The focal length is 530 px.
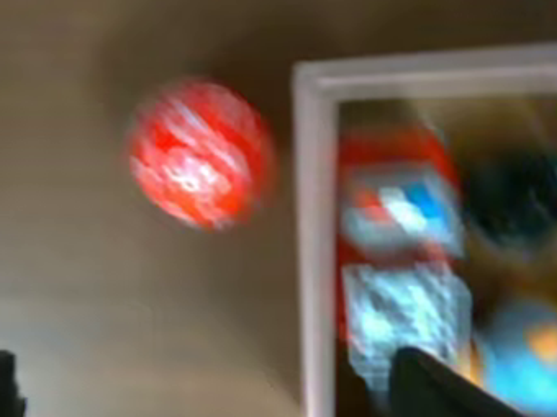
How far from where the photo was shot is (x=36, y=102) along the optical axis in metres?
0.280

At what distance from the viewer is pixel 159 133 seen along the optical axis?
23.5 centimetres

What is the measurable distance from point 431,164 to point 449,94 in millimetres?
53

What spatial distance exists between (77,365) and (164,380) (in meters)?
0.053

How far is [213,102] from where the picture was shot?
0.235 metres

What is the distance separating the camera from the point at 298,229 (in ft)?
0.960

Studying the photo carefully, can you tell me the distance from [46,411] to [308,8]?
27.7cm

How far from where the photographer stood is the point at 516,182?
0.272 metres

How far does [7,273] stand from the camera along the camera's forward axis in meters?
0.297

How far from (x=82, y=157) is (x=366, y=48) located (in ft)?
0.533

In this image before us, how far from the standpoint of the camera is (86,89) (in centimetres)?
27.9

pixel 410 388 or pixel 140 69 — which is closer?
pixel 410 388

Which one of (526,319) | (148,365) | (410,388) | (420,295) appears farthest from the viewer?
(148,365)

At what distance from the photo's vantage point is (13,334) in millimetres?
303

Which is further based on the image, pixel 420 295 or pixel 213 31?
pixel 213 31

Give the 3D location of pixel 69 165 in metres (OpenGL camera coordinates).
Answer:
(-0.117, 0.024, -0.286)

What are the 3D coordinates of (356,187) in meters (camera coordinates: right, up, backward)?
(0.033, 0.010, -0.238)

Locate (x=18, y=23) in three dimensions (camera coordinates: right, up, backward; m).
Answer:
(-0.142, 0.102, -0.272)

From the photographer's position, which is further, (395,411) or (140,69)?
(140,69)

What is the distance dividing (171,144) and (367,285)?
10.2cm

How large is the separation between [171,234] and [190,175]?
0.073 meters

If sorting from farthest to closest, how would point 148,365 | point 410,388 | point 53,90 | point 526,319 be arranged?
point 148,365, point 53,90, point 526,319, point 410,388

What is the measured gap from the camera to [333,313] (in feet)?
0.736
